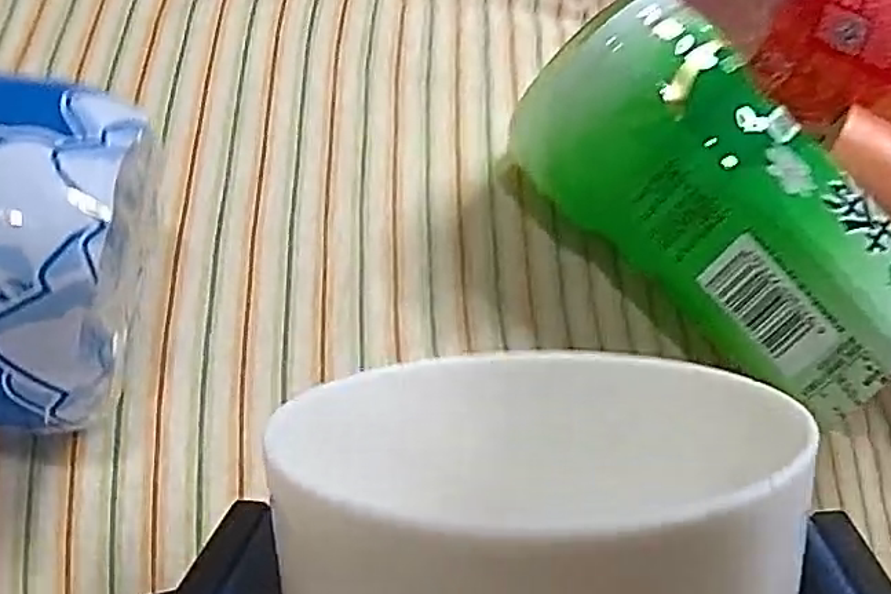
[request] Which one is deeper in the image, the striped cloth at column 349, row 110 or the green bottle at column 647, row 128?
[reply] striped cloth
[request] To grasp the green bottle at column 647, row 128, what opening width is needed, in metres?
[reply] 0.055
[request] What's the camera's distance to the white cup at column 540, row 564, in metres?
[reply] 0.079
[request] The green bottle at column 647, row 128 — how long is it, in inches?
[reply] 4.5
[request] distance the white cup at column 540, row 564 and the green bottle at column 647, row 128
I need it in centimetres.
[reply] 14.2
